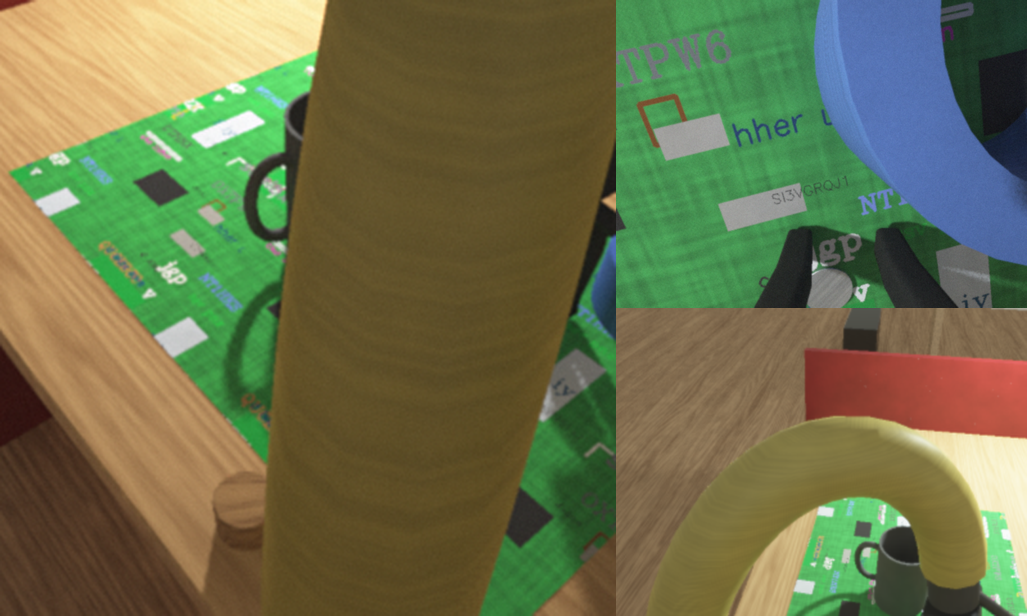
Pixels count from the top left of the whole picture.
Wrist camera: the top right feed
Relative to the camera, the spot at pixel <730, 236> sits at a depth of 9.4 centimetres.
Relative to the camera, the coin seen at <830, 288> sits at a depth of 10.1 centimetres.
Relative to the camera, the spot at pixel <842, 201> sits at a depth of 9.5 centimetres.
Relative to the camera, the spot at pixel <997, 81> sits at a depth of 9.1 centimetres.
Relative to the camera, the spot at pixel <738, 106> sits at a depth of 8.4 centimetres.
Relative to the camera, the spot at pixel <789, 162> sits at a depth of 9.0 centimetres.
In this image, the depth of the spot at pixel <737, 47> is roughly 8.0 centimetres.
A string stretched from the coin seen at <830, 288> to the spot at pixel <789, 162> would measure 5.9 centimetres.
